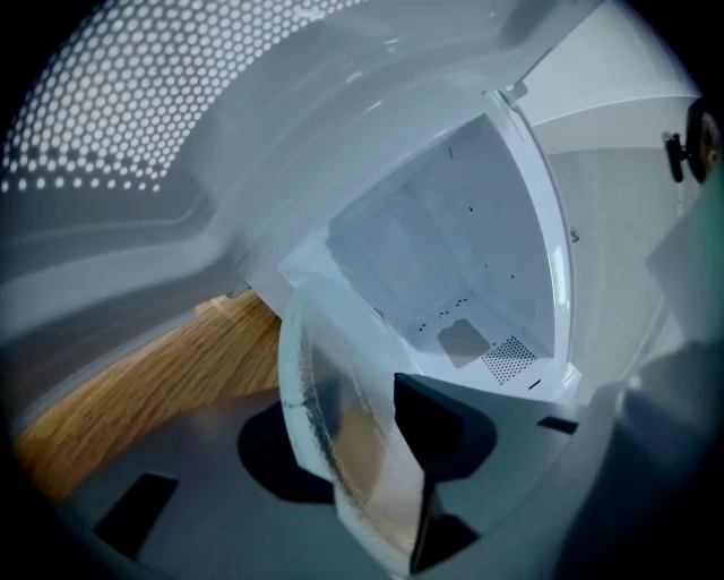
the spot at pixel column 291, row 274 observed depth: 116 millimetres
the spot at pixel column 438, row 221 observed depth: 293 millimetres
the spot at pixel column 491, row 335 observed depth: 242 millimetres
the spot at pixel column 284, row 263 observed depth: 109 millimetres
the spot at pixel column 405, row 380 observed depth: 79 millimetres
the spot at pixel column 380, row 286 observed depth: 373 millimetres
